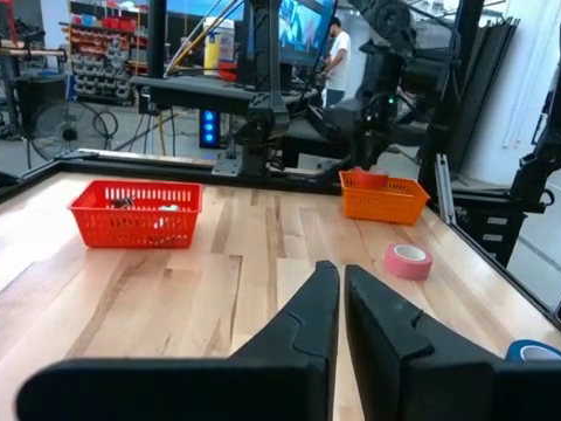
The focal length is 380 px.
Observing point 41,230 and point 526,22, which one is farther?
point 526,22

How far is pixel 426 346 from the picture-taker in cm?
5.9

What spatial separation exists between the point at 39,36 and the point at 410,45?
3.721 m

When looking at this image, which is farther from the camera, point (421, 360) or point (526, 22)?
point (526, 22)

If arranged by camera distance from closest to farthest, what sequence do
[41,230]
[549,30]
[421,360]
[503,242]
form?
[421,360], [41,230], [503,242], [549,30]

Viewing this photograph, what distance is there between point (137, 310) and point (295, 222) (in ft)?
0.980

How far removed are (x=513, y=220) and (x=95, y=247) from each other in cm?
91.7

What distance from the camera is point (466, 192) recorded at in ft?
2.897

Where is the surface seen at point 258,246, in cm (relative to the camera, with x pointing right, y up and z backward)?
(-3.0, -5.2, -55.1)

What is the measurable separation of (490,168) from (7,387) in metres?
4.015

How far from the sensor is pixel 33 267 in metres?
0.458

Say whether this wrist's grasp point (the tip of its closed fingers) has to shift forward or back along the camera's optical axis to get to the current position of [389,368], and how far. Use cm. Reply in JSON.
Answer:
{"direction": "back", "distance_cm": 4.4}

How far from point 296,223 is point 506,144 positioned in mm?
3570

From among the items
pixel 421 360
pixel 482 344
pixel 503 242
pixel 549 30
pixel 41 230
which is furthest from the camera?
pixel 549 30

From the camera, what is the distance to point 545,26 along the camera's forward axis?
3.069 meters

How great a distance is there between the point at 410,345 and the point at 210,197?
65.9 centimetres

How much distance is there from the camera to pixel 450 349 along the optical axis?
0.059 m

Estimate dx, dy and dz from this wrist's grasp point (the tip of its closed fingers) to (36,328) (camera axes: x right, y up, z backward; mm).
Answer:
(-247, -91, -260)

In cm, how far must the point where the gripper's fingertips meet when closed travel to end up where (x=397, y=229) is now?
57.1

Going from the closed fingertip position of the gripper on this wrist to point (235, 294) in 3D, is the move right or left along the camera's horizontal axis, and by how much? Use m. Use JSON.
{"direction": "left", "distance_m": 0.069}

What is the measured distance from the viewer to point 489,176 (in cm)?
358.4

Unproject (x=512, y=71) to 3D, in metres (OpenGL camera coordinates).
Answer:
(2.126, 1.271, -3.311)

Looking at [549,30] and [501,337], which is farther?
[549,30]

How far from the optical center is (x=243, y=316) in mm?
406

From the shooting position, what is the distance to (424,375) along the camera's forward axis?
0.166 ft

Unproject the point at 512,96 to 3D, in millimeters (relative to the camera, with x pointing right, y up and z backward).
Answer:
(2138, 1051, -3329)

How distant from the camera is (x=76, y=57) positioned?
3118 millimetres
